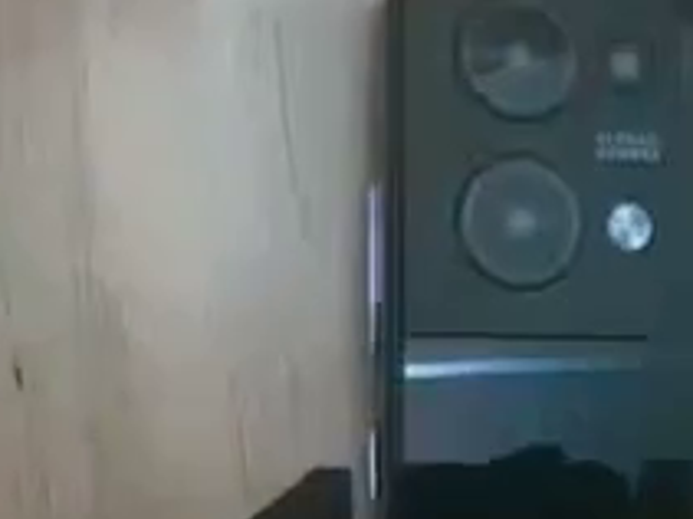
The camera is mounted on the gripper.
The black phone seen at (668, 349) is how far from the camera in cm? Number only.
12.6
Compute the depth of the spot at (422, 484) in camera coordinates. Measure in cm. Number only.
11.9
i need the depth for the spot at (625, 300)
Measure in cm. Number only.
12.6
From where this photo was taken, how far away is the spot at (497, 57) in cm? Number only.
12.8
